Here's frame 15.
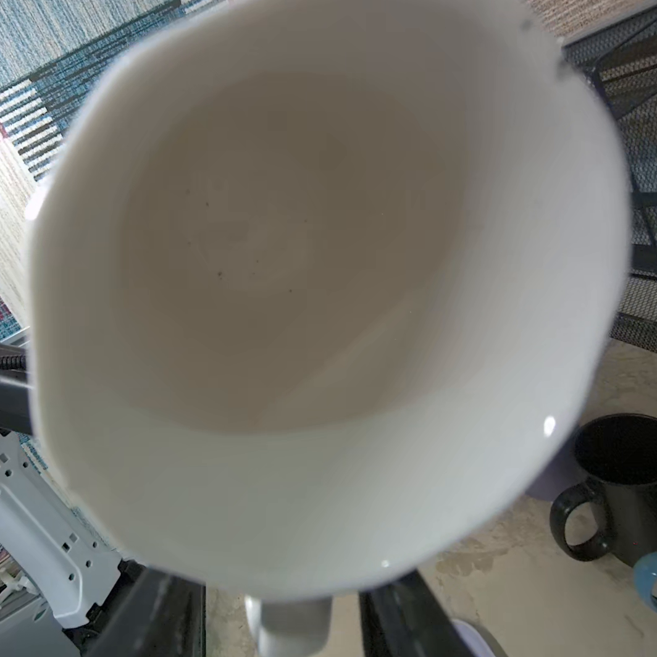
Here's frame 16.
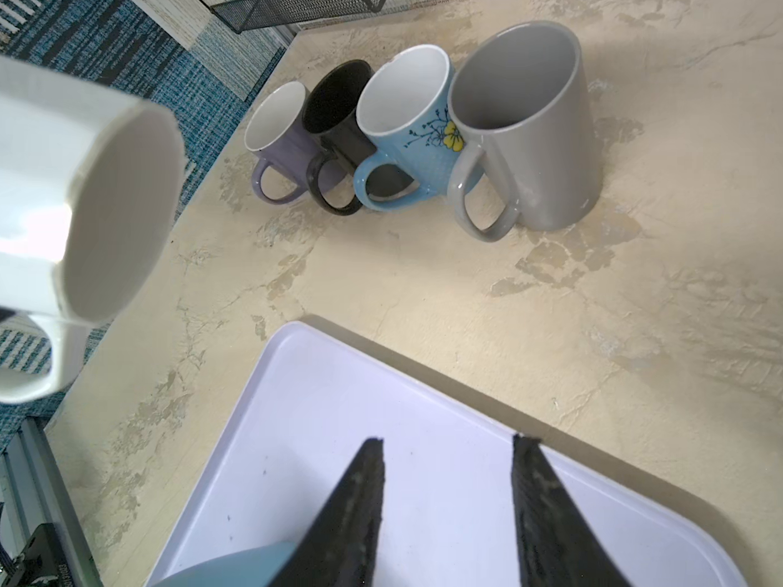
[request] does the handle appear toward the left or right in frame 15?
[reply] Right
